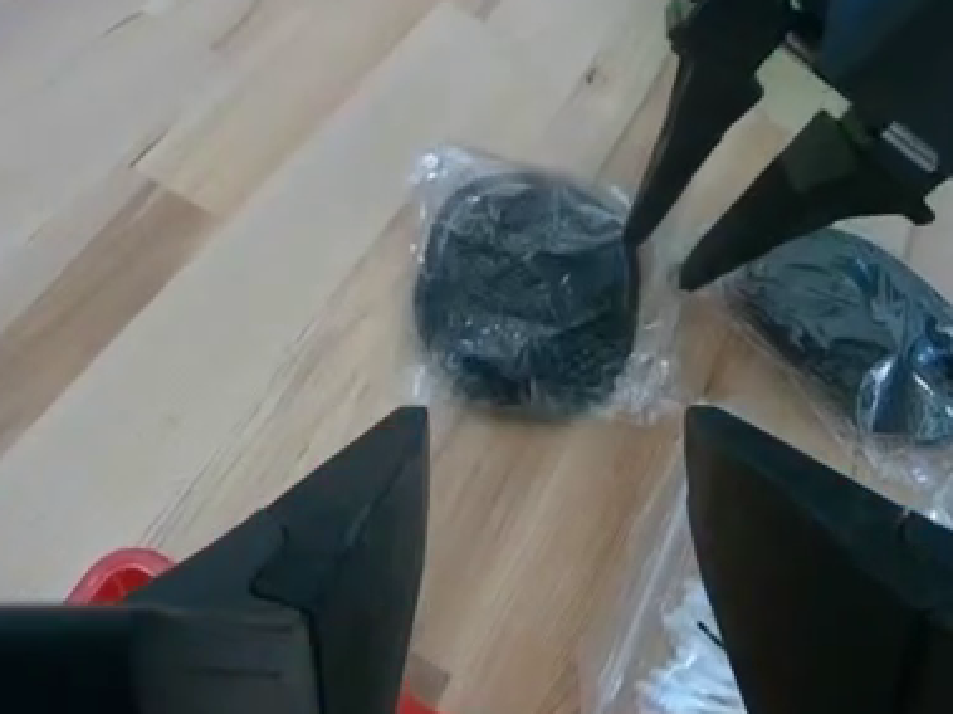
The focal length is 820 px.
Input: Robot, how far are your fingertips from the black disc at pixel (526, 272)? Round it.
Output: That's about 16 centimetres.
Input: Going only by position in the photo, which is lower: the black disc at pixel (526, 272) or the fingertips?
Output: The fingertips are lower in the photo.
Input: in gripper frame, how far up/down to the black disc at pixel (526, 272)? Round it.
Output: Shift 3 centimetres down.
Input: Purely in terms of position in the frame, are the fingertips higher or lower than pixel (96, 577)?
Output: In the frame, the fingertips appear higher than pixel (96, 577).
